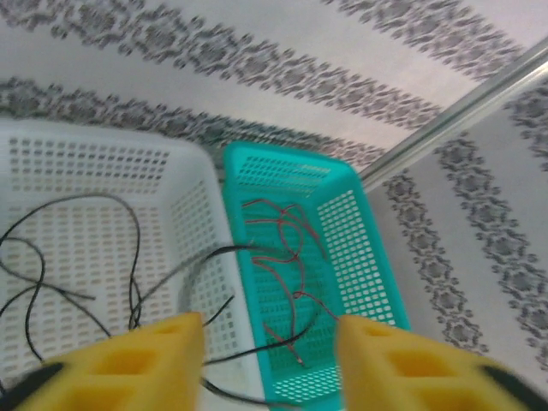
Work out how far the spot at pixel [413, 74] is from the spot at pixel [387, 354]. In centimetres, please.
52.0 cm
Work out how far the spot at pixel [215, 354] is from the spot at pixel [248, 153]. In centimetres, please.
26.9 cm
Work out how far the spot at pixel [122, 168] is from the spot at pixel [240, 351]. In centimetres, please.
25.8 cm
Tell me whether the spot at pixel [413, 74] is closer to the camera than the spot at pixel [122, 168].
No
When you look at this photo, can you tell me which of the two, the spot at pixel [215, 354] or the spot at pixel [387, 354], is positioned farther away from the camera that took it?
The spot at pixel [215, 354]
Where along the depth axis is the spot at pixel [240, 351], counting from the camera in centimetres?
35.4 cm
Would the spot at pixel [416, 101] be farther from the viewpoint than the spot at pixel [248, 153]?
Yes
